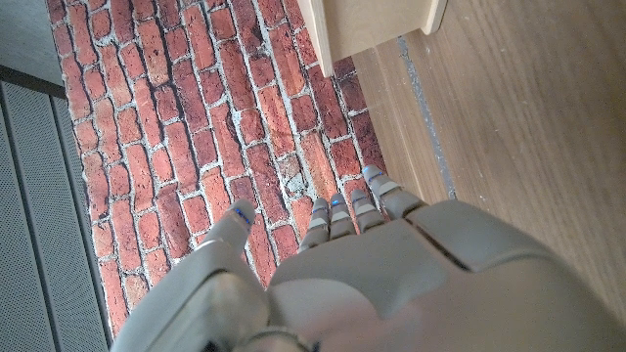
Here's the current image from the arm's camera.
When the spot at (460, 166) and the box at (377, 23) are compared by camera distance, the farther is the spot at (460, 166).
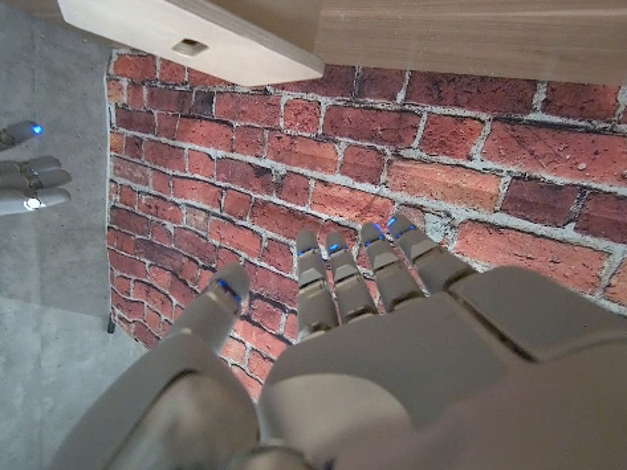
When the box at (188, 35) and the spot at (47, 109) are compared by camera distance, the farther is the spot at (47, 109).
